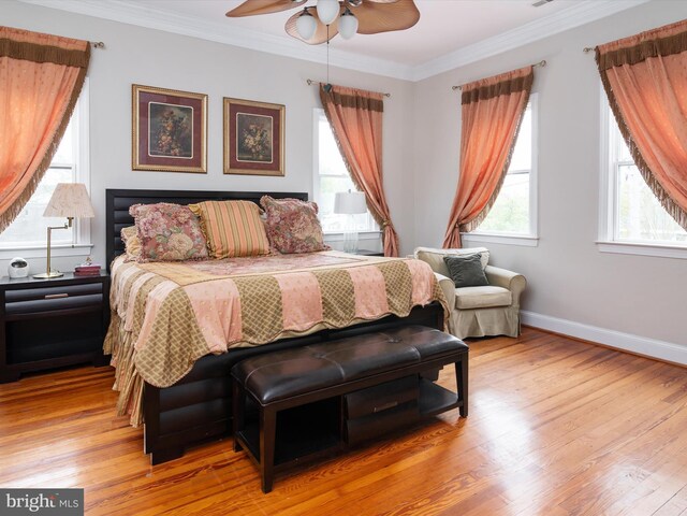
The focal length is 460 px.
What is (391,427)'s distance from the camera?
2.33 meters

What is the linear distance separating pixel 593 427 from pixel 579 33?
11.2 feet

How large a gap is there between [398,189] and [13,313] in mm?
4218

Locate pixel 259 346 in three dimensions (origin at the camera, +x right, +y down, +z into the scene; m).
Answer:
(-0.45, 0.48, 2.45)

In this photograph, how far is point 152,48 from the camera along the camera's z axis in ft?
13.6

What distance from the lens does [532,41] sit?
450 centimetres

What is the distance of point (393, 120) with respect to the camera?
5.73 metres

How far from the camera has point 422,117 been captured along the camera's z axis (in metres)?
5.82

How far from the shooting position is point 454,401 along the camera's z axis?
263 centimetres

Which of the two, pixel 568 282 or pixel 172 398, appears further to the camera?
pixel 568 282

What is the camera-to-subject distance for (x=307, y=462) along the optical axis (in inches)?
86.3

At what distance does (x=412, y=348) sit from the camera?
2.44 m

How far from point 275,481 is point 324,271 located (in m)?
1.17

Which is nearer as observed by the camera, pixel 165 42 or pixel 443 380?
pixel 443 380

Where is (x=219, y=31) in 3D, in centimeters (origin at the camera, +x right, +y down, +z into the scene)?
(-119, -217, 439)

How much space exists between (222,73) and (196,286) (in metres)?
3.01

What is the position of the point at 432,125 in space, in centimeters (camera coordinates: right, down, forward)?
(110, -165, 569)

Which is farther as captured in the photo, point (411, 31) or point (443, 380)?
point (411, 31)

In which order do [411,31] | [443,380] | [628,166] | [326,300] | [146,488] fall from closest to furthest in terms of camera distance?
[146,488] < [326,300] < [443,380] < [628,166] < [411,31]

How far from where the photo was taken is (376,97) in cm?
548

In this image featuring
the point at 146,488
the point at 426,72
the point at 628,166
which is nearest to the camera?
the point at 146,488

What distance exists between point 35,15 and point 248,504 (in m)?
4.00

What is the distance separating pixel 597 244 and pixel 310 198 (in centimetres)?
289
